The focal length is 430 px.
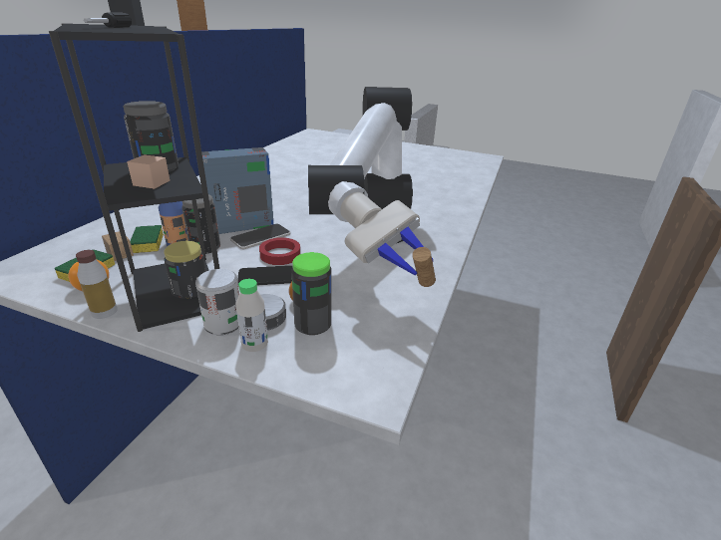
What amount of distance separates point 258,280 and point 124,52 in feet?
2.644

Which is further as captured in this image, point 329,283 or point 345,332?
point 345,332

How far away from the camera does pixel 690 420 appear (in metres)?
1.751

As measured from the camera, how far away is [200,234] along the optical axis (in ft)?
3.372

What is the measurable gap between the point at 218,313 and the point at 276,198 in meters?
0.700

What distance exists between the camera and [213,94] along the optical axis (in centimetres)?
157.5

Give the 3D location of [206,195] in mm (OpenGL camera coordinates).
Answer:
(-273, 132, -761)

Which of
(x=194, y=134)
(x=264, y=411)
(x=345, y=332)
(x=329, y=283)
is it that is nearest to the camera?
(x=194, y=134)

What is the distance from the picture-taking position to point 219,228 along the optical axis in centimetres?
117.9

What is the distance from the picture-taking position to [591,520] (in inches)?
54.87

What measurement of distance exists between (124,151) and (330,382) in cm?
101.4

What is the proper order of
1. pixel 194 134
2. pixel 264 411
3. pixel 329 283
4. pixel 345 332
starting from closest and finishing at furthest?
pixel 194 134, pixel 329 283, pixel 345 332, pixel 264 411

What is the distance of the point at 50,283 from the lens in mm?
958

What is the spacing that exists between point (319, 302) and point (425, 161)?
1224 mm

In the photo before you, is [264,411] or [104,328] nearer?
[104,328]

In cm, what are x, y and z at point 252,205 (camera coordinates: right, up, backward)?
(-29.8, 17.8, -118.5)

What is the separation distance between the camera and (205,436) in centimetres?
162.3

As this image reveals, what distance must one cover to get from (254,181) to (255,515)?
1050 mm

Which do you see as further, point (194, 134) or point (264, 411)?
point (264, 411)

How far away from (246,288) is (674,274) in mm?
1522

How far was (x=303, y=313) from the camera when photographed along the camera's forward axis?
805 millimetres

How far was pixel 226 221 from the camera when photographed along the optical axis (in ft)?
3.863

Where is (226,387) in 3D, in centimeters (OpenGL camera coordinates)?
(-56.7, -49.9, -183.4)
